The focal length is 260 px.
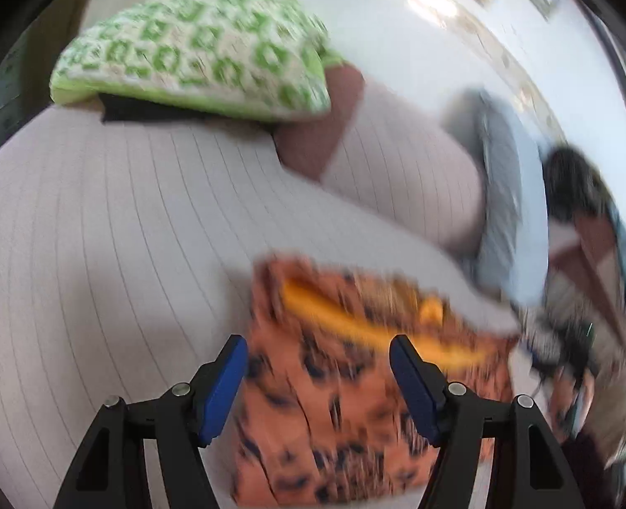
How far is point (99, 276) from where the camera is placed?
170mm

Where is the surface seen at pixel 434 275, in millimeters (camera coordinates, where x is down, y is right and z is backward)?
(38, 238, -460)

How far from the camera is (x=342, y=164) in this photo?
1.537 feet

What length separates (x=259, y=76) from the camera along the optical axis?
0.905ft

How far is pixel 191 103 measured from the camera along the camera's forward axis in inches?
11.82

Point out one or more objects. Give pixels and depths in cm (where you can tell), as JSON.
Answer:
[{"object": "cylindrical bolster", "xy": [401, 166], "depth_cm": 47.0}, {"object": "pale checked bed sheet", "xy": [110, 237], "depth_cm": 19.5}, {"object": "green-patterned pillow", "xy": [193, 54]}, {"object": "small orange garment", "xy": [338, 423]}, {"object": "blurred person", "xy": [585, 464]}]

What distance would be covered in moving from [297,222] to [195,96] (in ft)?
0.815

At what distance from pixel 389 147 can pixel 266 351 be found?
429mm

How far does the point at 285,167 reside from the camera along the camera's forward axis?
0.408 meters

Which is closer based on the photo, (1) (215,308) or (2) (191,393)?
(2) (191,393)

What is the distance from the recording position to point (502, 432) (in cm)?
5.1

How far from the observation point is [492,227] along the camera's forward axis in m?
0.509

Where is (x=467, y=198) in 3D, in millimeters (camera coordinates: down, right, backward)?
(-138, 356, -508)

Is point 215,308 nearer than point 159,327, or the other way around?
point 159,327

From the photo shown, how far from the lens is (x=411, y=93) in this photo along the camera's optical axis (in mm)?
589

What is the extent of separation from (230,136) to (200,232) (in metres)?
0.204

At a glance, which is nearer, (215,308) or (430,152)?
(215,308)

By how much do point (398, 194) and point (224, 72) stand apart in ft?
1.300
